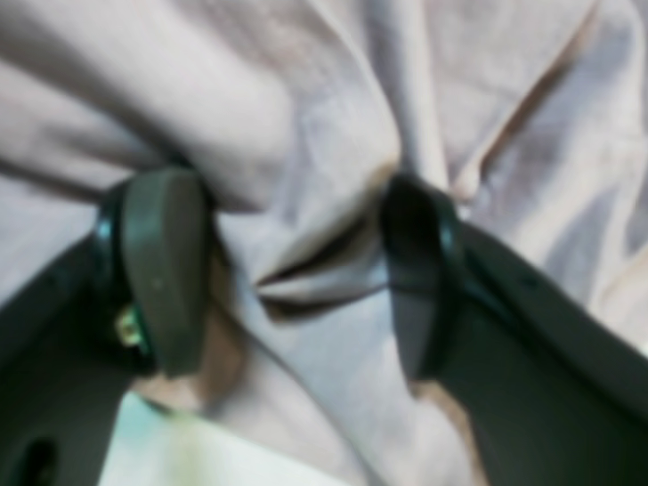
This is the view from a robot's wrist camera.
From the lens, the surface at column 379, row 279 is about 4.1 inches away.
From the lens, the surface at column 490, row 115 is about 4.3 inches away.
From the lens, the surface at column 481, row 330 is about 3.1 inches away.
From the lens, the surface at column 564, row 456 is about 2.6 inches away.
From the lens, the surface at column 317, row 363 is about 4.0 inches away.
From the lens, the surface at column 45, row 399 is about 2.6 inches away.
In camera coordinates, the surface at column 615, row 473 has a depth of 2.3 inches.
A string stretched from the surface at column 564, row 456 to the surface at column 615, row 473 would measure 0.3 inches.
